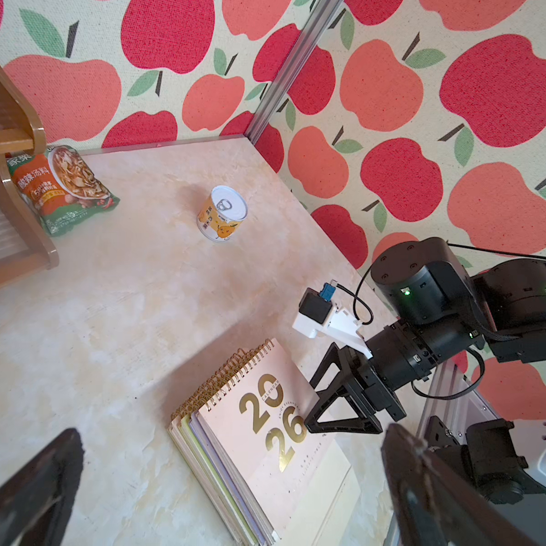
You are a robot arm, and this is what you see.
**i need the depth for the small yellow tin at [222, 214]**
51.4cm

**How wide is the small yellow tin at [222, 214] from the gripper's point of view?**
6.9cm

